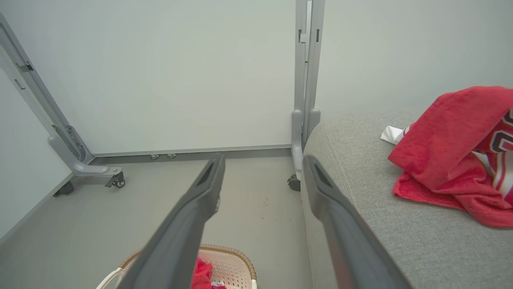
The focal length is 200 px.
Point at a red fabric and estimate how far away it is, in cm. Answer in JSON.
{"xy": [444, 179], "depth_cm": 21.0}
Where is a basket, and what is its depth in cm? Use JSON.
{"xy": [232, 266], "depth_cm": 43.0}
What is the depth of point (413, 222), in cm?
22.5
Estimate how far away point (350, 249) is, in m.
0.061
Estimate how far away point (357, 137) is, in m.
0.377
